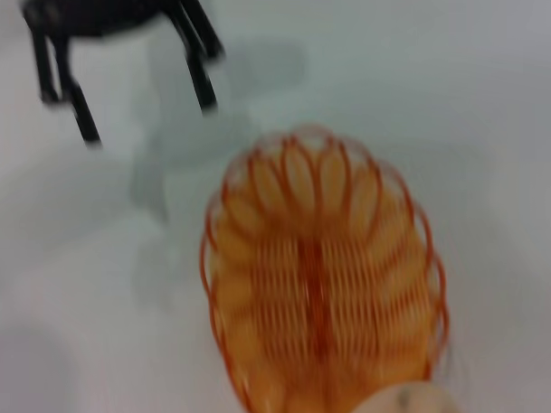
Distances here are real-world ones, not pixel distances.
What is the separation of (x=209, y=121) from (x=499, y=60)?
26.2 centimetres

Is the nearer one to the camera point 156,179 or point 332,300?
point 332,300

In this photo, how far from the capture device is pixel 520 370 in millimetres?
350

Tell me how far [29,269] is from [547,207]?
14.77 inches

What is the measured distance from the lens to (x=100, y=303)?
365 mm

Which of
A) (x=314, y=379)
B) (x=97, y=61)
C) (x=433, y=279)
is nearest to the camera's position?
(x=314, y=379)

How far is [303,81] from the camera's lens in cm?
46.7

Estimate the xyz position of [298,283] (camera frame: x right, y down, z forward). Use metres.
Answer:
(0.014, 0.049, 0.350)

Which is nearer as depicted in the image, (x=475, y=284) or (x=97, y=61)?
(x=475, y=284)

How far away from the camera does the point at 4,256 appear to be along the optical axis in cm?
38.1

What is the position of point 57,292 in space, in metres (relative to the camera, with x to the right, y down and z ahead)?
(-0.145, 0.057, 0.369)

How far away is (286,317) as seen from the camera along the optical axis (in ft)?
1.108

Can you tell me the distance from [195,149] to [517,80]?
28.2 centimetres

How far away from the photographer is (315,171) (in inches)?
15.51

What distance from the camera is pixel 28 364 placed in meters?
0.344

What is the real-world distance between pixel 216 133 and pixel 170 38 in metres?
0.112

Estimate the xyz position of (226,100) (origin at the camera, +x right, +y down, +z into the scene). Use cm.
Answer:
(-4.0, -8.8, 45.5)

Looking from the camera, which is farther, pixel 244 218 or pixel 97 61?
pixel 97 61

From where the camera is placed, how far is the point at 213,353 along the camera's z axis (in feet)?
1.151

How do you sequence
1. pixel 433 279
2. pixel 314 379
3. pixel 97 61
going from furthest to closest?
pixel 97 61, pixel 433 279, pixel 314 379

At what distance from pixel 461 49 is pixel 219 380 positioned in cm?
35.3

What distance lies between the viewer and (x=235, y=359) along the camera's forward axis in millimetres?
308

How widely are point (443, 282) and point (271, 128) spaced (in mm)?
177
